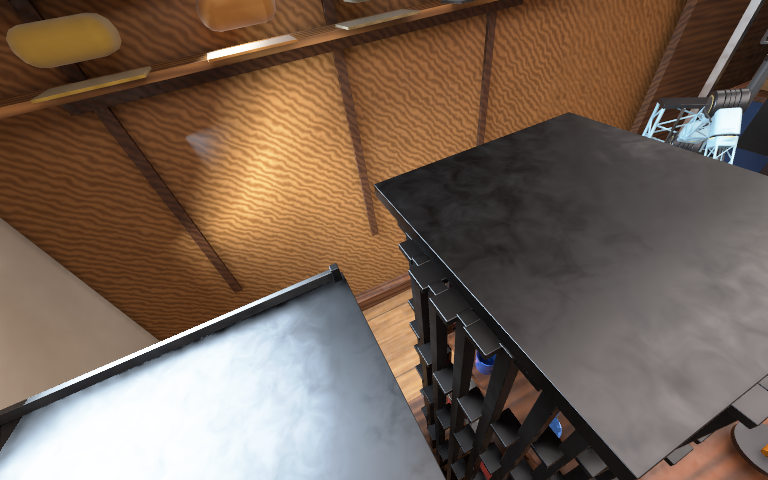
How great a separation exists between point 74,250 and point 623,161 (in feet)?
7.136

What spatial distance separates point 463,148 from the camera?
6.899 ft

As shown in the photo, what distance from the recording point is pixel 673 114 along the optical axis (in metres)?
2.762

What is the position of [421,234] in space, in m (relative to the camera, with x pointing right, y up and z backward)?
(0.073, 0.011, -0.580)

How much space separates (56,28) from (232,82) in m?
0.540

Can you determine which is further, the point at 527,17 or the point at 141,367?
the point at 527,17

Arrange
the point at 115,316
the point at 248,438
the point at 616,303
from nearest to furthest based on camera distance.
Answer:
the point at 616,303, the point at 248,438, the point at 115,316

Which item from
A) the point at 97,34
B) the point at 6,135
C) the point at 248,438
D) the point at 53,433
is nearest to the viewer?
the point at 248,438

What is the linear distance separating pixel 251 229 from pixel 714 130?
7.530ft

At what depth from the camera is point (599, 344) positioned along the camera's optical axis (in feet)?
1.261

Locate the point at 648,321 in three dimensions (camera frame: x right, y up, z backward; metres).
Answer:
(0.353, -0.109, -0.398)

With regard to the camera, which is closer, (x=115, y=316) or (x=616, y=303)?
(x=616, y=303)

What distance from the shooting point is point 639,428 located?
0.316 metres

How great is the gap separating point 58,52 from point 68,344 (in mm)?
1177

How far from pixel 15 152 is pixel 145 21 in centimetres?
72.0

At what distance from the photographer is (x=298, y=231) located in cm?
191.6

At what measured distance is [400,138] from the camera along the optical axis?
184.0cm

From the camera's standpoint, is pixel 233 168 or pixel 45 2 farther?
pixel 233 168

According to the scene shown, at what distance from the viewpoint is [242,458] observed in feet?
1.880

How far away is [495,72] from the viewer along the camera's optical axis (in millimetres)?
1856

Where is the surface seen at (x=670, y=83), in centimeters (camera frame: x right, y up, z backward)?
(236.6, 129.2, -246.4)

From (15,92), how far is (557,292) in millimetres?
1796

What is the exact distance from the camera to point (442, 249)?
21.39 inches
